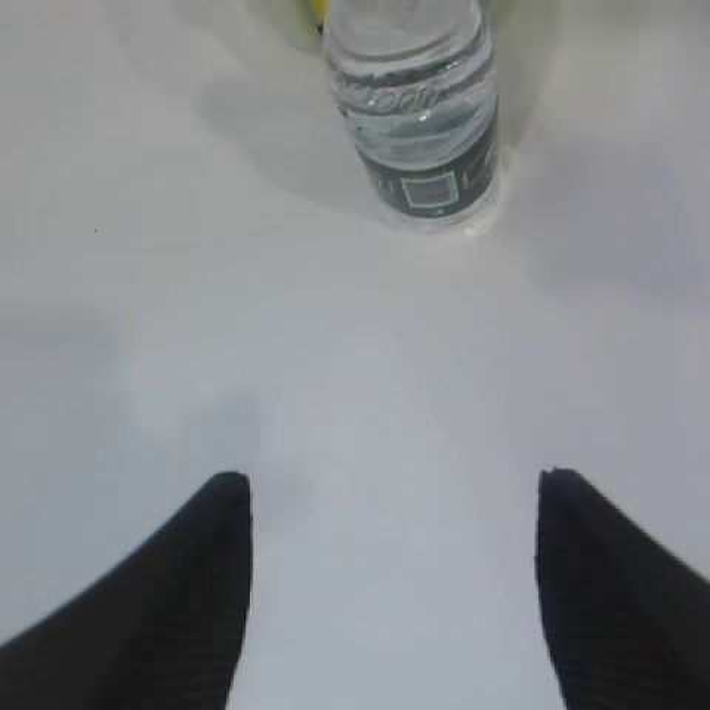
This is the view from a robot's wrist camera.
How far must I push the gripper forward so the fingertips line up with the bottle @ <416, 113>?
approximately 150 mm

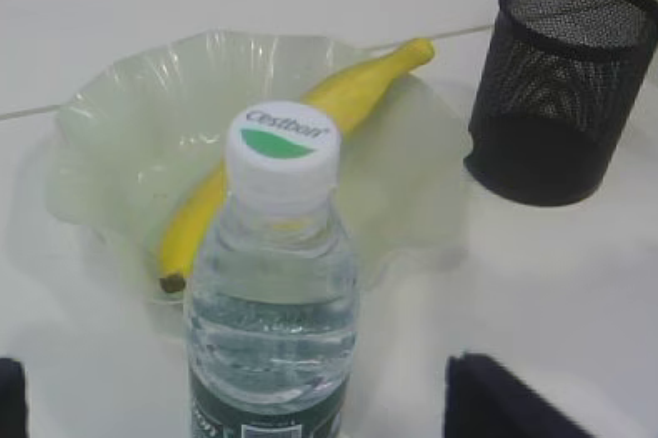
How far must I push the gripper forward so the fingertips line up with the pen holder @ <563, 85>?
approximately 306 mm

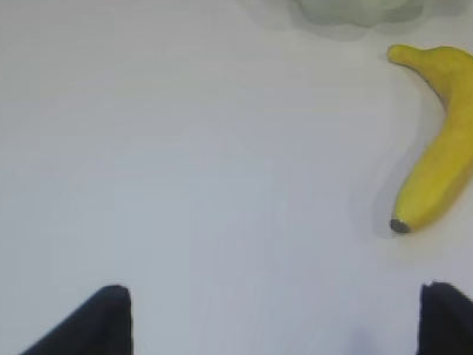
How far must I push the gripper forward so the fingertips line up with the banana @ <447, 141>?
approximately 293 mm

